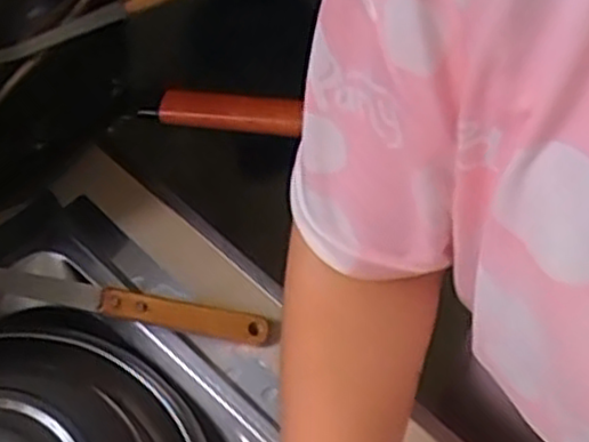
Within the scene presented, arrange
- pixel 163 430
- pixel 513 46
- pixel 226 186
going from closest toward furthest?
pixel 513 46 < pixel 163 430 < pixel 226 186

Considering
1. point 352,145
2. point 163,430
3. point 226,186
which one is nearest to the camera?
point 352,145

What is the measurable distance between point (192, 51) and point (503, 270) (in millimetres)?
795

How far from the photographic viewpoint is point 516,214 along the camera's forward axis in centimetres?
32.4

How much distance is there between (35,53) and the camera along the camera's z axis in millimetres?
705

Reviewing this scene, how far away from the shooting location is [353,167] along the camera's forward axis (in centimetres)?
39.8

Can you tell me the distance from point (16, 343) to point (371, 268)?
0.333m

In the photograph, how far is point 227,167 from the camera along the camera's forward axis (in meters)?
1.289

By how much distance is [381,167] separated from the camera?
38.9cm

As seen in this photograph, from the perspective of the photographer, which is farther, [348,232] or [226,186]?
[226,186]

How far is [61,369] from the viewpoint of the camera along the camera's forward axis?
2.018ft

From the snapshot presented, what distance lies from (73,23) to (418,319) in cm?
41.8

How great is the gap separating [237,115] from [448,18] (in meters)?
0.338

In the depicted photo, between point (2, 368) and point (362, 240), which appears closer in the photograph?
point (362, 240)

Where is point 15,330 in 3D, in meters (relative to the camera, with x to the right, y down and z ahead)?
(-0.226, 0.089, 0.637)

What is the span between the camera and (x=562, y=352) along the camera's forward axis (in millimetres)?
352

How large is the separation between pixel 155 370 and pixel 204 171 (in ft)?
2.151

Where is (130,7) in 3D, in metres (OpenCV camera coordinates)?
(-0.141, -0.184, 0.688)

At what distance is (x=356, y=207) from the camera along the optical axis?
41.0cm

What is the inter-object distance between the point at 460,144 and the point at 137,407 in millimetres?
381

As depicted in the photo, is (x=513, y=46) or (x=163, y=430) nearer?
(x=513, y=46)

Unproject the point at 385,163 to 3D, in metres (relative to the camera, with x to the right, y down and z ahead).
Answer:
(0.042, -0.027, 0.387)

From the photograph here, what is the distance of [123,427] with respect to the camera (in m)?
0.603
